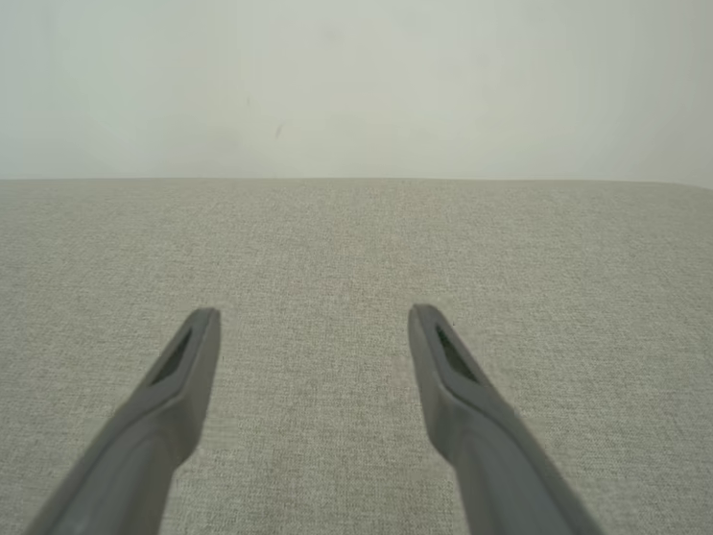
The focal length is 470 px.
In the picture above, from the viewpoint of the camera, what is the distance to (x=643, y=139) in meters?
0.604

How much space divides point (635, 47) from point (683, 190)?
192mm

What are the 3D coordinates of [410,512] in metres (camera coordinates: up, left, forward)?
(-0.098, -0.022, 0.182)

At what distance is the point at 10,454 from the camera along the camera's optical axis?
0.646ft

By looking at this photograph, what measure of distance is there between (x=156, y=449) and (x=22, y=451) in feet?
0.579

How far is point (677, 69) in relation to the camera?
56.5 centimetres

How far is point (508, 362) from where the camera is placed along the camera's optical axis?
9.58 inches

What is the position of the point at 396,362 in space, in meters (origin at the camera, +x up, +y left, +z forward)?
(-0.049, -0.021, 0.242)

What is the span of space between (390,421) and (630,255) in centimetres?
22.6

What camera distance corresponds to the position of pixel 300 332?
25.9cm

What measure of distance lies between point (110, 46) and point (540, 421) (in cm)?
62.7

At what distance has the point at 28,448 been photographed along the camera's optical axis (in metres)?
0.199

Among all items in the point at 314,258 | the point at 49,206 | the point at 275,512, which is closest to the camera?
the point at 275,512

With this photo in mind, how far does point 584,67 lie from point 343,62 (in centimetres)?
27.8

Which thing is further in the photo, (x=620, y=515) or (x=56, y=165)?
(x=56, y=165)

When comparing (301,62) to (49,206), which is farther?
(301,62)

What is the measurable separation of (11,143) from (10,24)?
158mm

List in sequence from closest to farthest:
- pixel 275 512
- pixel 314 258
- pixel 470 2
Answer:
pixel 275 512, pixel 314 258, pixel 470 2

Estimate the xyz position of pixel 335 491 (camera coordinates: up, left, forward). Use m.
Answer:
(-0.093, 0.009, 0.188)

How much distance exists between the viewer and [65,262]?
12.35 inches

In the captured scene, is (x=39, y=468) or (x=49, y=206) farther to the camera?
(x=49, y=206)

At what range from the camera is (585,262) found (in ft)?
1.064

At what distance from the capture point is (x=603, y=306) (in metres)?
0.284
